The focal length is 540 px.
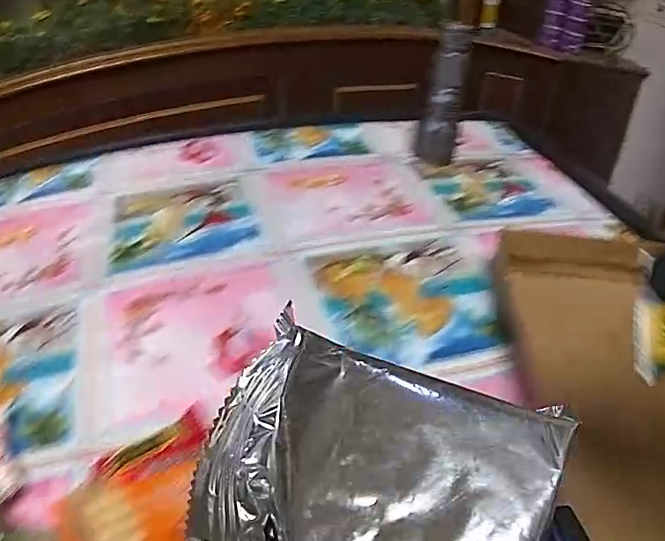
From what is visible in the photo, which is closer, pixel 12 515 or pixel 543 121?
pixel 12 515

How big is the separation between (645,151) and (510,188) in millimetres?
1343

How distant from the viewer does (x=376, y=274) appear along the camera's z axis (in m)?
0.386

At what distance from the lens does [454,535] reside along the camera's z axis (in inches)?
3.55

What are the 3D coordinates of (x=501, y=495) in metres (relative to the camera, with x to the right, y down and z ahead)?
(0.033, 0.043, 0.095)

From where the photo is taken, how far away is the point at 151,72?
1.119 m

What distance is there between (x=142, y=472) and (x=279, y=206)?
28.7 centimetres

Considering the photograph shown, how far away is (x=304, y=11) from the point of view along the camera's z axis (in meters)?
1.233

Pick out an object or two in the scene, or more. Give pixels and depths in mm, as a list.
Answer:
- foil pouch (383, 486): 97 mm

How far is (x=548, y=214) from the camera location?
19.05 inches

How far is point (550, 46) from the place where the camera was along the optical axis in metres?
1.373

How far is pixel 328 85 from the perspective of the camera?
1315mm

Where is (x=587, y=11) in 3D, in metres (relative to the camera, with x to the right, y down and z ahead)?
(0.664, -0.762, 1.276)

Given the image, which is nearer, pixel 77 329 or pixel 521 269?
pixel 77 329

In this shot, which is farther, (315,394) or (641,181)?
(641,181)

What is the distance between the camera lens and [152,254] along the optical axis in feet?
1.317

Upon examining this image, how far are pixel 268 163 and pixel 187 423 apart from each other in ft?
1.091

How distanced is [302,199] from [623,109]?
147.0 cm
